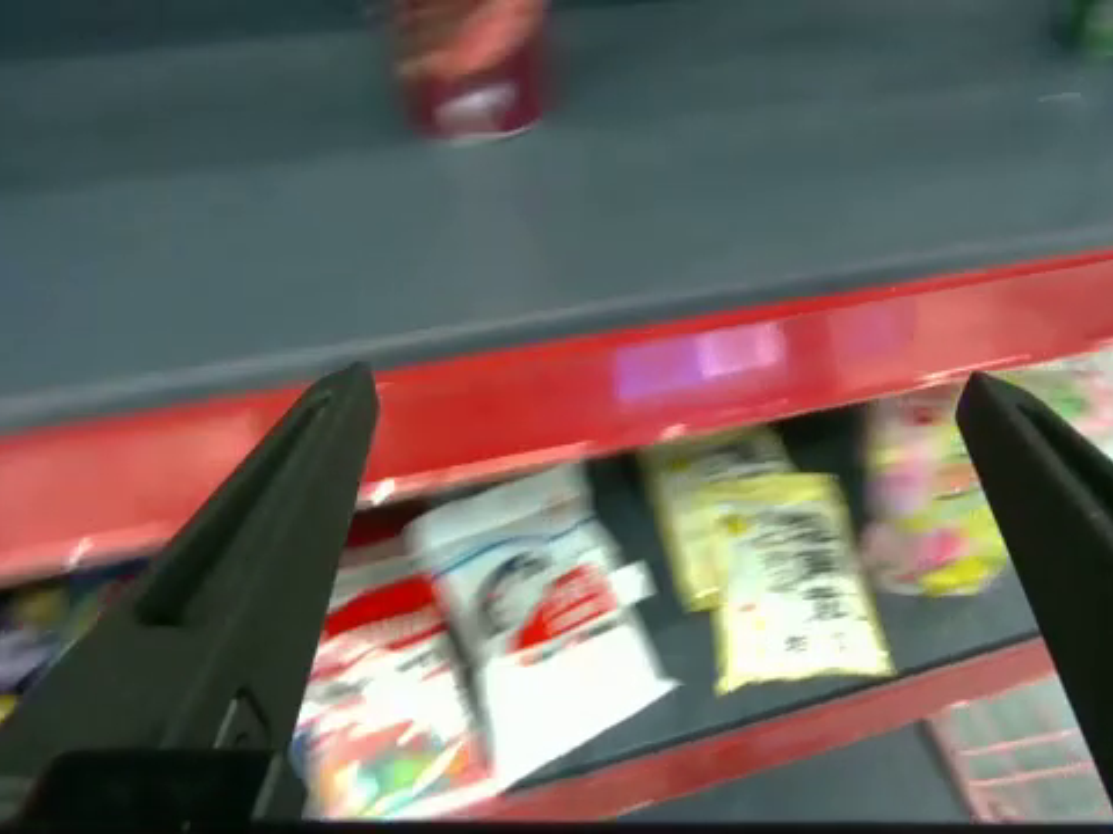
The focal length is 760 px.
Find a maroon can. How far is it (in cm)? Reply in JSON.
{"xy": [469, 49], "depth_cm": 30.3}
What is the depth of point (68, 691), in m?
0.07
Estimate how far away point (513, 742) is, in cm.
55.3
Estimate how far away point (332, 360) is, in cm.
23.3
